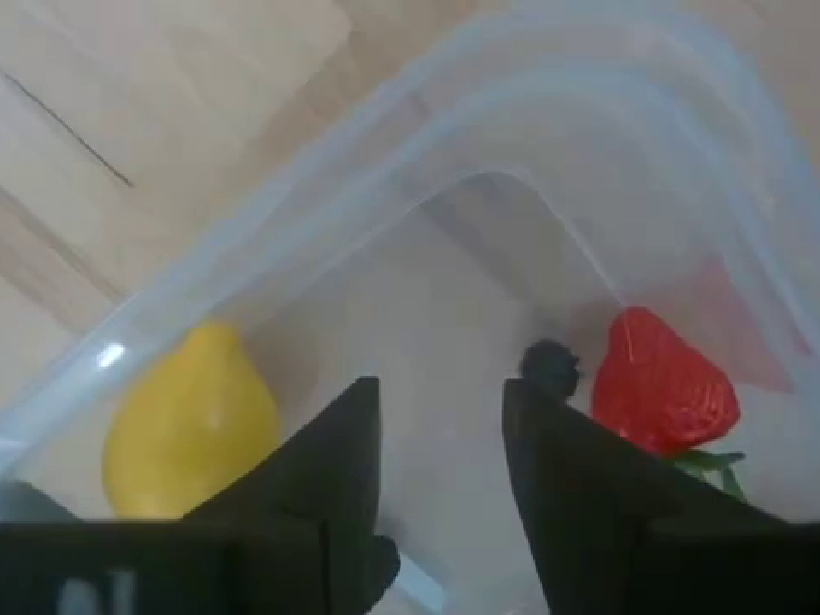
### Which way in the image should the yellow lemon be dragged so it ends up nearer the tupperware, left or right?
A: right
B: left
A

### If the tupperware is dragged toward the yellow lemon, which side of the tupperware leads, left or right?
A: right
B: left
B

